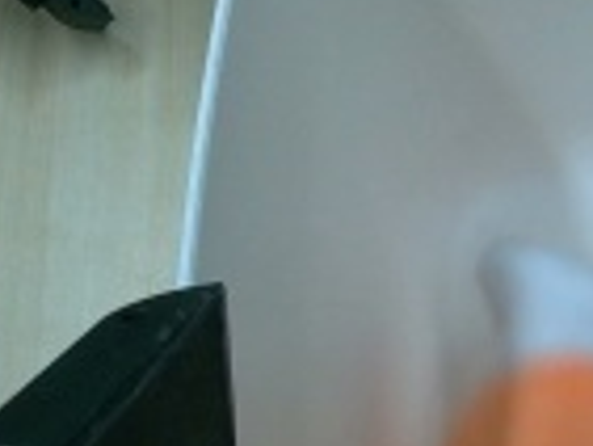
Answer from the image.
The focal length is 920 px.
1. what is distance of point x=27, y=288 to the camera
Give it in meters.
0.299 m.
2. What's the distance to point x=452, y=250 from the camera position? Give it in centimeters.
25.9 cm.
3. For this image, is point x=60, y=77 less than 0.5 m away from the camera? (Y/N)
Y.
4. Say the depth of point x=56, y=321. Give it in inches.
11.5 in.
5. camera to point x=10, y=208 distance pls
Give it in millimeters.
312 mm.
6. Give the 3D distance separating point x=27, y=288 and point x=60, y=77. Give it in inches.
2.9 in.
